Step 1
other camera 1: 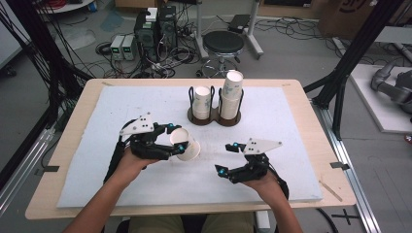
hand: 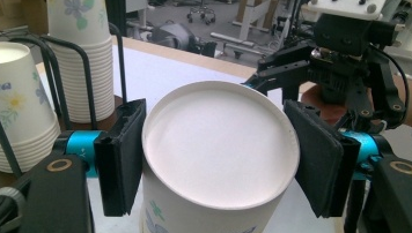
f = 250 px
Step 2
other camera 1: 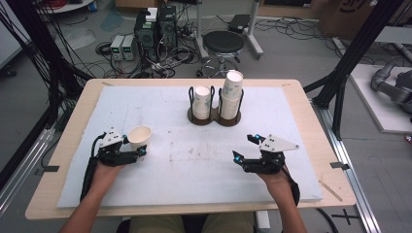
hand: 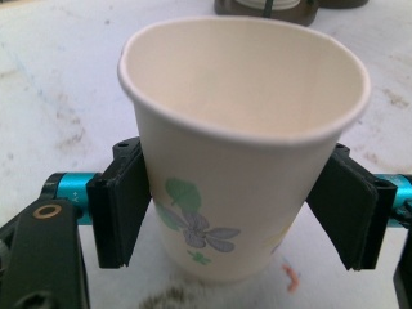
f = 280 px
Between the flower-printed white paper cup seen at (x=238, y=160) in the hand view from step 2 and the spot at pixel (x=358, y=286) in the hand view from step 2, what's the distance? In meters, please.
Around 0.095 m.

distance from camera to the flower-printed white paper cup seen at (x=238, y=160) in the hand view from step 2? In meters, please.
It's roughly 0.058 m from the lens.

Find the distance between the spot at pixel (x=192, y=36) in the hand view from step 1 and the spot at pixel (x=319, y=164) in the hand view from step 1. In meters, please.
~2.121 m

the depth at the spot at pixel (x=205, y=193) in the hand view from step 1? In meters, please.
I'd say 0.080 m.

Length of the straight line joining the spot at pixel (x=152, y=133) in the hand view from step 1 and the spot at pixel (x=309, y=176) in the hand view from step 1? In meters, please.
About 0.058 m, straight-line.

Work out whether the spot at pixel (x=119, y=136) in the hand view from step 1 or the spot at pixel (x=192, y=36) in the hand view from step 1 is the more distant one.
That's the spot at pixel (x=192, y=36) in the hand view from step 1.

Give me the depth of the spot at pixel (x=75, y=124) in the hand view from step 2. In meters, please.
I'd say 0.172 m.

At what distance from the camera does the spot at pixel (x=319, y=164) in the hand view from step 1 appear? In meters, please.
Somewhere near 0.083 m.

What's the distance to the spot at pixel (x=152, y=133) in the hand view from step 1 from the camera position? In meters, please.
Roughly 0.092 m from the viewpoint.

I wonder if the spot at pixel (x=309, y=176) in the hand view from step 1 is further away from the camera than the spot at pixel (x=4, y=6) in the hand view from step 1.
No.

